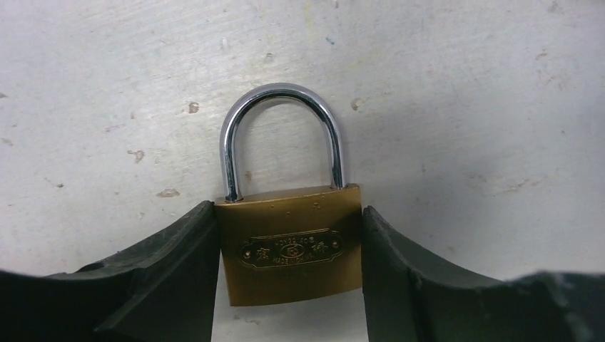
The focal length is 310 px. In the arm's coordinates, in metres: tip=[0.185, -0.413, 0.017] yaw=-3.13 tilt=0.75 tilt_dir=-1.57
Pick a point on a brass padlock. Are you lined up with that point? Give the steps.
Brass padlock: pixel (288, 250)
Where the gripper would land if lowered vertically: (290, 209)
Gap right in the image: about 0.000 m
Gap up in the image: about -0.014 m
Image right, in the arm's axes = (cos(yaw), sin(yaw)) = (cos(-3.13), sin(-3.13)) = (-1.000, -0.012)
Image up, in the arm's axes = (-sin(yaw), cos(yaw)) = (0.012, -1.000)
Move = gap right * image right + gap up * image up = 0.000 * (-1.000, -0.012) + (-0.014) * (0.012, -1.000) = (0.000, 0.014) m
Target = tip + move = (0.185, -0.413) + (0.000, 0.014) = (0.185, -0.399) m
Distance to move = sqrt(0.000^2 + 0.014^2) = 0.014 m
Lined up (within 0.02 m)? 0.014 < 0.02, so yes
